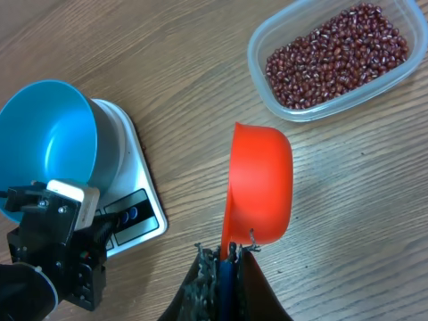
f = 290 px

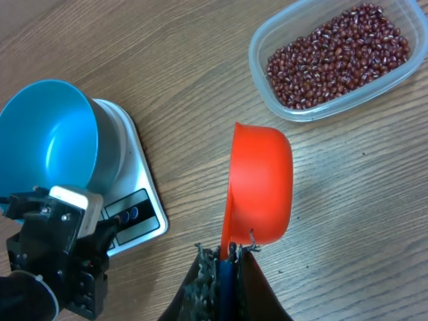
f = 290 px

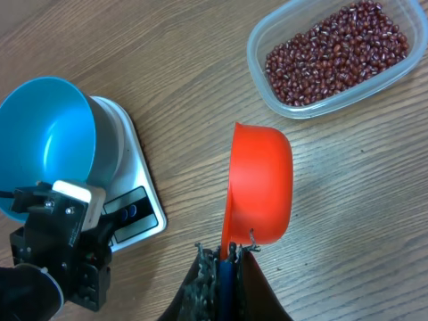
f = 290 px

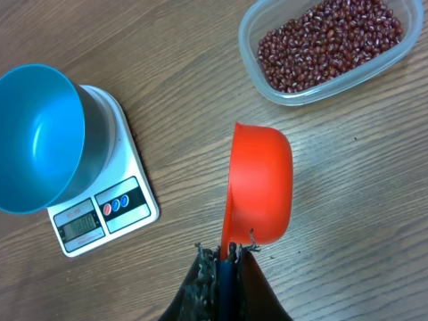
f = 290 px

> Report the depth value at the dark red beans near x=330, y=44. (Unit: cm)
28.1 centimetres
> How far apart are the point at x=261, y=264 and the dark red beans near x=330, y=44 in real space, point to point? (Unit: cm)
24.8 centimetres
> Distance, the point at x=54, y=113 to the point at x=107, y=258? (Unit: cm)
20.5 centimetres
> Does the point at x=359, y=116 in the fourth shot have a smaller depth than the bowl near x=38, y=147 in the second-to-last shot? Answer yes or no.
yes
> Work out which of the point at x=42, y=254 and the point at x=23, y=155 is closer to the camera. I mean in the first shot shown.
the point at x=42, y=254
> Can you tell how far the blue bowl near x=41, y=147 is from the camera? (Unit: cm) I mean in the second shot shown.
40.8 centimetres
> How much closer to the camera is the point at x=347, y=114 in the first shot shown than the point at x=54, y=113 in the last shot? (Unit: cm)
7.5 centimetres
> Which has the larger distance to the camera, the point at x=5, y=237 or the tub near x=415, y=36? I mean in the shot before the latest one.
the point at x=5, y=237
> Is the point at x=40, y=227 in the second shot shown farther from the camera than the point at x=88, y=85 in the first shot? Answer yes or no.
no
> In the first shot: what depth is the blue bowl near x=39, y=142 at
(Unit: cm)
40.6 centimetres
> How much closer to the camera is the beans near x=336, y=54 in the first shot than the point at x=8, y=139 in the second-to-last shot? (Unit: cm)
8.9 centimetres
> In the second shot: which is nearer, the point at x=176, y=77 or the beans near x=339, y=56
the beans near x=339, y=56
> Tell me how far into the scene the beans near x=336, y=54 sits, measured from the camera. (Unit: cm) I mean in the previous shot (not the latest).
28.9 centimetres
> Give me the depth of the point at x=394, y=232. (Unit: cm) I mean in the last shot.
28.7 centimetres
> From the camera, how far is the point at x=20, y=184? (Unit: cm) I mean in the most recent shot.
37.6 centimetres
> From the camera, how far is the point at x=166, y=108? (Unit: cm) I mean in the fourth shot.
39.4 centimetres
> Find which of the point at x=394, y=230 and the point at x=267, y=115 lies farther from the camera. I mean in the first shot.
the point at x=267, y=115
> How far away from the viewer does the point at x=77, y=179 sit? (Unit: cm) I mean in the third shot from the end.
40.0 centimetres
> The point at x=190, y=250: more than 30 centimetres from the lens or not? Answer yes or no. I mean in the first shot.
yes
